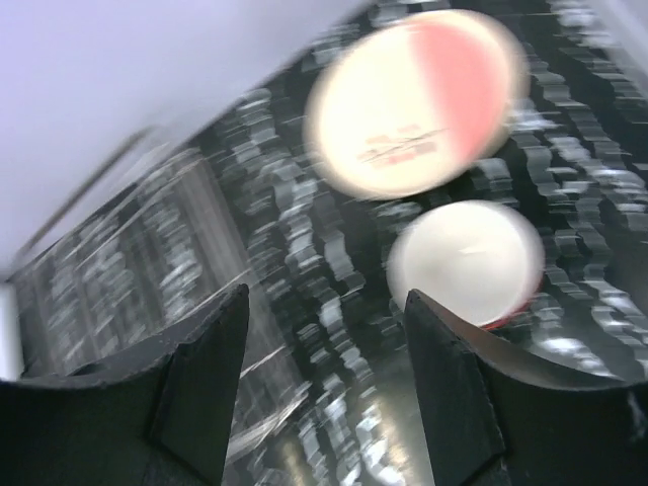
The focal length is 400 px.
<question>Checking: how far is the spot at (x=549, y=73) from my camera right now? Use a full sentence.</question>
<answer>The spot at (x=549, y=73) has a depth from the camera of 40 centimetres.</answer>
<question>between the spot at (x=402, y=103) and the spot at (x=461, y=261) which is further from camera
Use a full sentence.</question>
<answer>Looking at the spot at (x=402, y=103) and the spot at (x=461, y=261), the one further back is the spot at (x=402, y=103).</answer>
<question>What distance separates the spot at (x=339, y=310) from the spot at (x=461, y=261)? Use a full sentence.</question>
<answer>In the real scene, the spot at (x=339, y=310) and the spot at (x=461, y=261) are separated by 16 centimetres, point to point.</answer>
